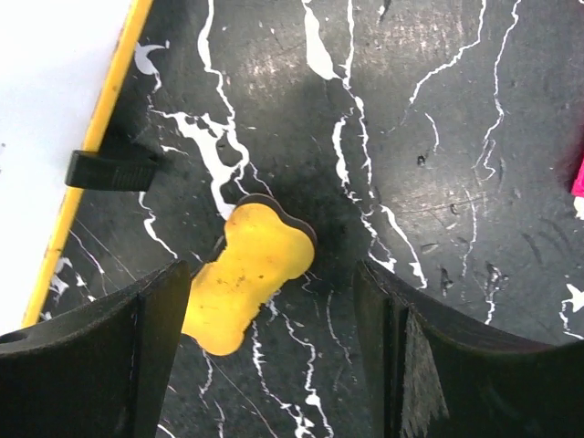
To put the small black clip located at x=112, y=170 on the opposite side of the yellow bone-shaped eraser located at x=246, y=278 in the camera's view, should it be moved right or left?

Right

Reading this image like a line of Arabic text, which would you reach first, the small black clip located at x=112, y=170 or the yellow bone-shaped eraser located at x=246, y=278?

The yellow bone-shaped eraser

